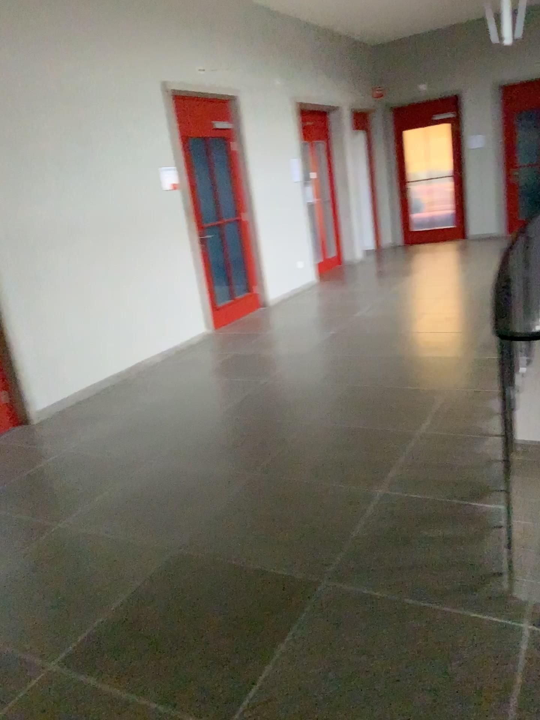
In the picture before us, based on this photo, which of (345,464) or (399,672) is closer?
(399,672)

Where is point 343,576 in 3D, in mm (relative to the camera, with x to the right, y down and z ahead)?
(274, 825, 2201)

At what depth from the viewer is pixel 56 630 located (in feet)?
7.01

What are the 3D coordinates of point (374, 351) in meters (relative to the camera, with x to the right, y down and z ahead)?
(0.85, 0.00, 4.85)

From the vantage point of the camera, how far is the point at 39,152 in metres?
4.48

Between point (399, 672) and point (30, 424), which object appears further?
point (30, 424)

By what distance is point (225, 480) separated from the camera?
120 inches

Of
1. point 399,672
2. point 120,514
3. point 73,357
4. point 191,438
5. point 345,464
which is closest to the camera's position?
point 399,672

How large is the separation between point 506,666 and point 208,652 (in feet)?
2.96

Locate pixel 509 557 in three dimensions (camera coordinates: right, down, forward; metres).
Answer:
(0.88, 0.75, 2.18)

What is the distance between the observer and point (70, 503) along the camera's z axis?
3.05 meters

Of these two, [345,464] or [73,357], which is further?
[73,357]

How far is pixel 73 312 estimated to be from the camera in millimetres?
4758

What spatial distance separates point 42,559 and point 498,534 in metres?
1.89

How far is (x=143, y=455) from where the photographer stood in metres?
3.51

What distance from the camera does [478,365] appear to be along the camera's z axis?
417 cm

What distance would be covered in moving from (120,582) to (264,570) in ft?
1.87

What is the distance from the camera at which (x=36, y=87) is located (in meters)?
4.47

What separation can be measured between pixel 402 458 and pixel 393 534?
67cm

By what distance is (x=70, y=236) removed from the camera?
186 inches

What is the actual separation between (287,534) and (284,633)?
0.57 m

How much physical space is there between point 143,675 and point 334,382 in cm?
267

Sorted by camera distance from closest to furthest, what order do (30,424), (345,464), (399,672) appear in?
(399,672), (345,464), (30,424)
